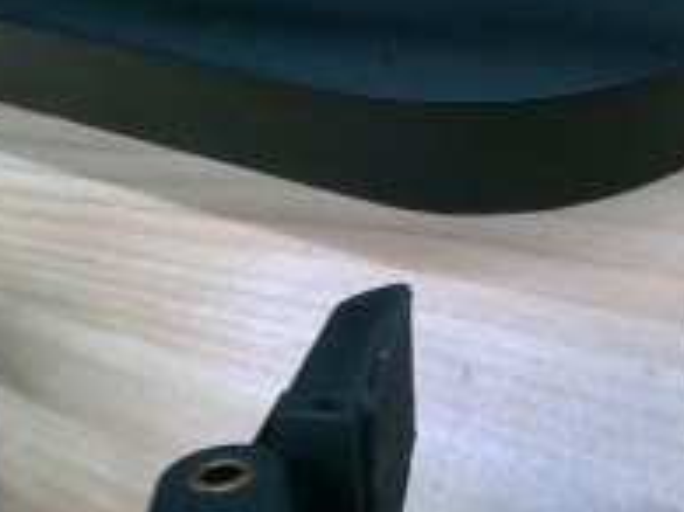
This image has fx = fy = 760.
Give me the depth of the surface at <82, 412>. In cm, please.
Close to 15.0 cm.
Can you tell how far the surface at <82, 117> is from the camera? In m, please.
Around 0.202 m.
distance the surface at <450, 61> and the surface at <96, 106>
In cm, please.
8.4 cm
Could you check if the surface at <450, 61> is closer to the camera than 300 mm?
Yes.
